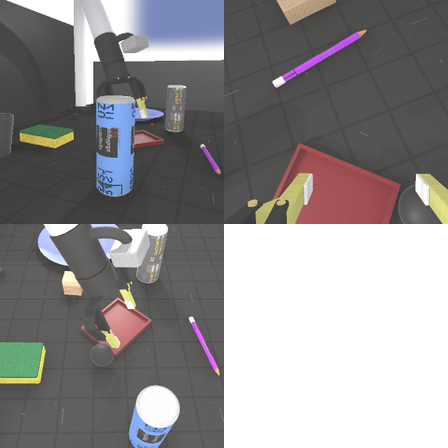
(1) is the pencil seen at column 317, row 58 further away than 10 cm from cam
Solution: yes
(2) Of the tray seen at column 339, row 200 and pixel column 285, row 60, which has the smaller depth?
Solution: tray seen at column 339, row 200
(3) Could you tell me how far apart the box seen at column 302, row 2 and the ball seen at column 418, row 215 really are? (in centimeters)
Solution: 27.8
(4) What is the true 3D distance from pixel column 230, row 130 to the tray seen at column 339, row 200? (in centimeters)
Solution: 15.6
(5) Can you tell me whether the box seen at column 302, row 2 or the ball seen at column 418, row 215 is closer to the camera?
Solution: ball
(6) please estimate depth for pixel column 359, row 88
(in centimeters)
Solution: 23.3
